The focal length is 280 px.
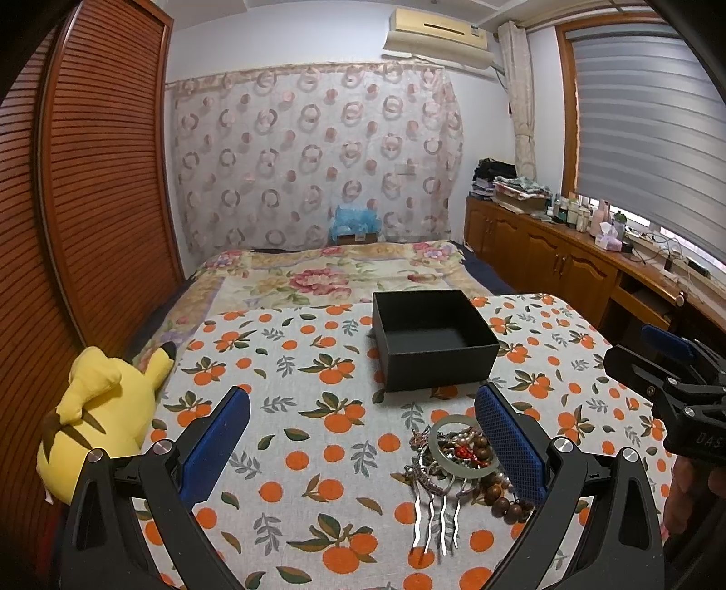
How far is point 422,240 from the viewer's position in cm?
221.1

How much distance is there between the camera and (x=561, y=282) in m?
1.27

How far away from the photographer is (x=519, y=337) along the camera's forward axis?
37.5 cm

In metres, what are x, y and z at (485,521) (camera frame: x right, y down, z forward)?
(0.101, 0.175, 0.163)

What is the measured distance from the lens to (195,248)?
1986mm

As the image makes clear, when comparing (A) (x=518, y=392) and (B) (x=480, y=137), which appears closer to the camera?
(A) (x=518, y=392)

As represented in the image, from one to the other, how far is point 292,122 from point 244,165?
0.48 metres

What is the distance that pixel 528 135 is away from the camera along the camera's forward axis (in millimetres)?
1578

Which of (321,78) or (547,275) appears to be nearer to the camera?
(547,275)

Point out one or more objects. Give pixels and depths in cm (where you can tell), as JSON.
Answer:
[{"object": "empty black box", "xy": [430, 341], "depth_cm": 37.4}, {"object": "silver hair comb", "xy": [442, 522], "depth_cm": 16.9}, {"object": "wooden wardrobe", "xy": [91, 181]}, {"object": "yellow plush toy", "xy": [100, 408]}, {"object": "pale green bangle", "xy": [462, 446]}]

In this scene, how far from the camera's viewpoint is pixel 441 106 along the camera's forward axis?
1.73 m

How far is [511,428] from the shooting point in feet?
0.26

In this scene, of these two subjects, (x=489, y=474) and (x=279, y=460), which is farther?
(x=279, y=460)

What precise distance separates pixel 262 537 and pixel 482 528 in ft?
0.58

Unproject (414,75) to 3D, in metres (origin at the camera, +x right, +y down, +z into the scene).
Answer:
(0.407, -1.821, 1.578)

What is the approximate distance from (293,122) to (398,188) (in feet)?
3.18

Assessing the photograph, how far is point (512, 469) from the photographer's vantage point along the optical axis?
2.78 inches

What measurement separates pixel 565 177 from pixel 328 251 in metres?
1.77
